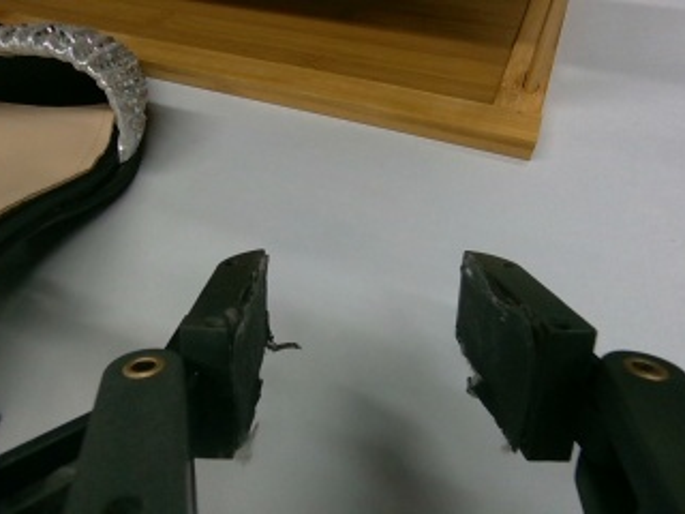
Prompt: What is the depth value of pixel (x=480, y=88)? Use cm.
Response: 21.9 centimeters.

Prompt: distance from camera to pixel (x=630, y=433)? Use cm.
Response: 5.8 centimeters.

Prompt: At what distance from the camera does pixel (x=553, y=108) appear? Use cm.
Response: 21.7 centimeters.

